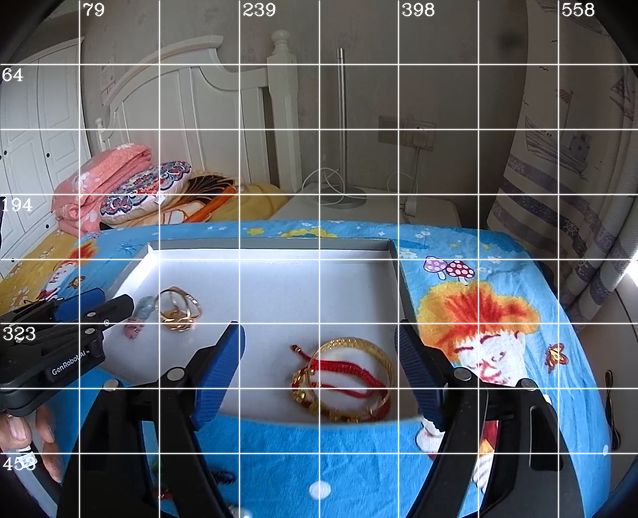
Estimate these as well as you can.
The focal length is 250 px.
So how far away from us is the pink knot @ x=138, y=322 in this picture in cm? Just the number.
17.9

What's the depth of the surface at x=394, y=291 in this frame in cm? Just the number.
20.8

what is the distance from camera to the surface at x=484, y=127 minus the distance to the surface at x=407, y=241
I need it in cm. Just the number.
24.5

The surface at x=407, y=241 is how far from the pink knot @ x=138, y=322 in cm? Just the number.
30.7

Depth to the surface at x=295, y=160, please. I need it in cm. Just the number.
76.3

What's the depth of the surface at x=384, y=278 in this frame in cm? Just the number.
22.8

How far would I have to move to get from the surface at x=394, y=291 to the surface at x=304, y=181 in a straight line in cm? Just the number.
71.3

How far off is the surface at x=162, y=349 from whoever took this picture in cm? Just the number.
17.0

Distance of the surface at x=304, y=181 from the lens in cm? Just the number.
83.5

